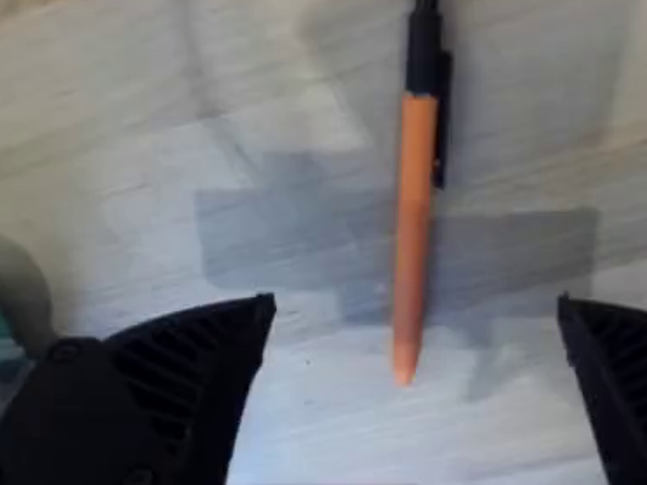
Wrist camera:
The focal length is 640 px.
**In this picture, how far from the camera is point (72,371)? Give it in inches. Leave out the unit.**
5.7

**Is point (552,119) located more distant from the camera compared to point (75,258)? Yes or no?**
No

**Where along the depth axis is point (573,221), counting from the camera? Give it in inches. Leave out the unit.**
8.2

**Less than 16 inches from the camera: is that where point (534,239) is? Yes or no?**
Yes

**Could you tell me how far apart point (75,258) and point (72,371) really are? Give it in inches. Leave out the unit.**
4.4

